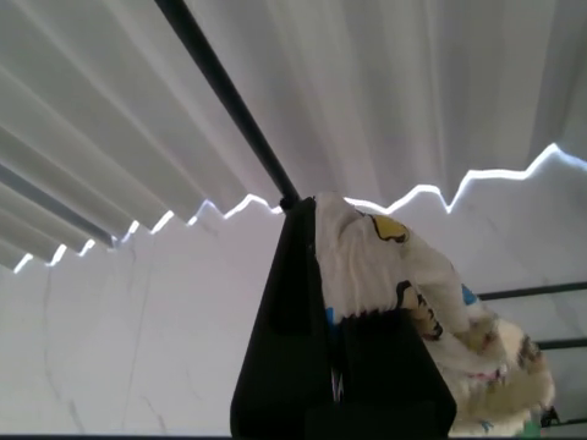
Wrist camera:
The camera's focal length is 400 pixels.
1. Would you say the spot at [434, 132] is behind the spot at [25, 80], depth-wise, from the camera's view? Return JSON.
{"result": true}
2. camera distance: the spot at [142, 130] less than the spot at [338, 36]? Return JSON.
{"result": false}
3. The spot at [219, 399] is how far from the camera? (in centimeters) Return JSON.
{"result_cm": 120}
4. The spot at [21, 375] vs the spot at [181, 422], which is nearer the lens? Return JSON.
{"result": "spot at [181, 422]"}
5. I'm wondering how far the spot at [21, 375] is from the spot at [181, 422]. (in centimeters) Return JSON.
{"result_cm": 74}
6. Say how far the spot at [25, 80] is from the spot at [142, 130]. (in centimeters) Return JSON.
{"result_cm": 34}
